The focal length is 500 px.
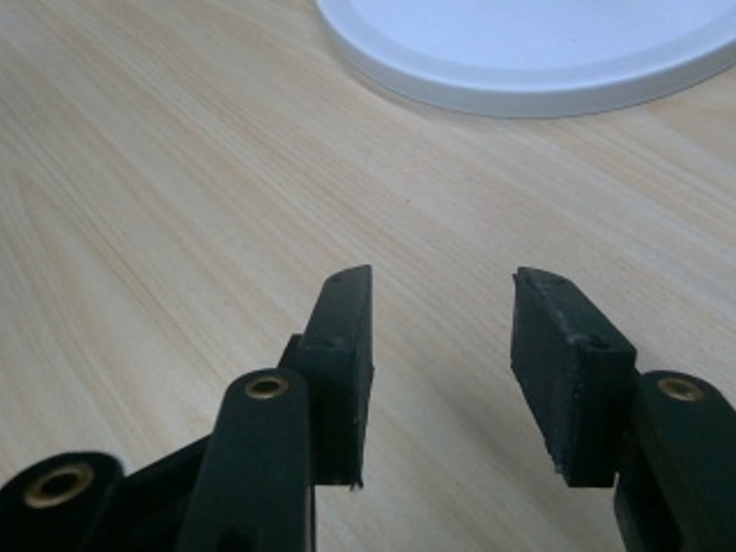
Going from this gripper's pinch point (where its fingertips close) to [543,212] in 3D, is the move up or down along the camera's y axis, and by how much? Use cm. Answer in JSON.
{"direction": "up", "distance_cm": 2.7}

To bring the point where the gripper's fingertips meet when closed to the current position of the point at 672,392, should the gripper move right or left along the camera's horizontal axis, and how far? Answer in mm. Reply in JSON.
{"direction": "right", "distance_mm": 24}

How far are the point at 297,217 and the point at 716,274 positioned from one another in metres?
0.134

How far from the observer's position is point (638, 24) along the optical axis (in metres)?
0.165

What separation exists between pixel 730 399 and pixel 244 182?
0.171 m

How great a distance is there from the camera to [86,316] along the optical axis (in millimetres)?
187

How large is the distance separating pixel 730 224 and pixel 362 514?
0.442 ft

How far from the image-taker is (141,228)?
198 mm

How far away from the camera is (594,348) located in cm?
6.8

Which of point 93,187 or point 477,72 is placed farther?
point 93,187

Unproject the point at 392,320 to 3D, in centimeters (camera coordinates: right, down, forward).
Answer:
(0.8, 1.4, 15.6)

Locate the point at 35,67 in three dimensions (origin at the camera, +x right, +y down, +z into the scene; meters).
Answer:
(-0.166, -0.105, 0.261)

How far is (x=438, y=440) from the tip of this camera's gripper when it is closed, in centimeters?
4.7

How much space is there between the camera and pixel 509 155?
169mm

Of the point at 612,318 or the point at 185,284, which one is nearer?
the point at 612,318

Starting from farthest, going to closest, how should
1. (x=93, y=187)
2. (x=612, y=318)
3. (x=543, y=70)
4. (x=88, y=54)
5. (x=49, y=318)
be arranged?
(x=88, y=54)
(x=93, y=187)
(x=49, y=318)
(x=543, y=70)
(x=612, y=318)

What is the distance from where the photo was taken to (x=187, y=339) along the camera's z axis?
0.172 m

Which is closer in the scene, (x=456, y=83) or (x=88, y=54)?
(x=456, y=83)

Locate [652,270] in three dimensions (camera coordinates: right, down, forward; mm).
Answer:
(83, -2, 140)

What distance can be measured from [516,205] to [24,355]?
181 mm

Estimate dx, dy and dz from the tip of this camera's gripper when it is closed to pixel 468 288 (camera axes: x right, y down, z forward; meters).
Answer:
(0.015, -0.003, 0.042)

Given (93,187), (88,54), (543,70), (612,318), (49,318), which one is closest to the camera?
(612,318)

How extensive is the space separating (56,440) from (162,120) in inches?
5.18

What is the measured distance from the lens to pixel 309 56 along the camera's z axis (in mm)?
214

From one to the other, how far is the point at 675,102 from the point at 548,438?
140 mm

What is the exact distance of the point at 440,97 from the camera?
18.0 cm

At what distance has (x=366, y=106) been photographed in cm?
19.4
